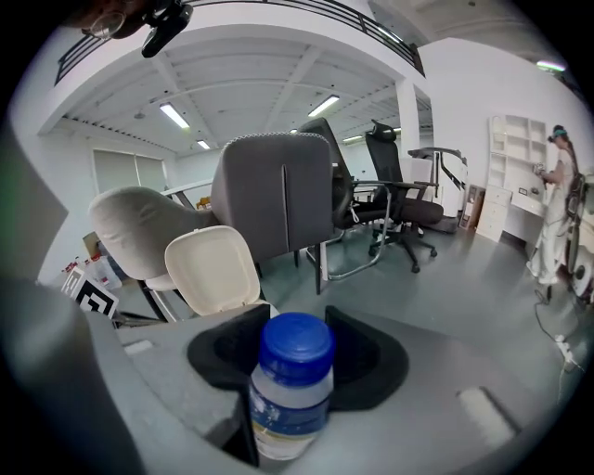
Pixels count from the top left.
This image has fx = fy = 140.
Query: Give the 3D distance separating the spot at pixel (263, 181) and the spot at pixel (393, 309). Use centimetres.
Result: 90.8 centimetres
Query: Is the spot at pixel (342, 225) more than 30 centimetres from where the picture was taken?
Result: yes
Query: For this image, determine the depth of the spot at pixel (207, 189). Use centimetres.
Result: 513.2 centimetres
Query: What is the distance between the spot at pixel (342, 225) and the spot at pixel (267, 242), measured point to point, in centimetres?
Result: 49.8 centimetres
Query: What depth would a depth sensor at the camera report for the spot at pixel (393, 309), in centimetres?
Result: 65.8 centimetres
Query: Measure how much further back the spot at pixel (183, 173) is relative to the spot at pixel (267, 242). Use centimetres.
Result: 379.6 centimetres
Query: How far off is the spot at pixel (263, 181) from whoever took this picture, in centimetres?
Result: 35.3 centimetres
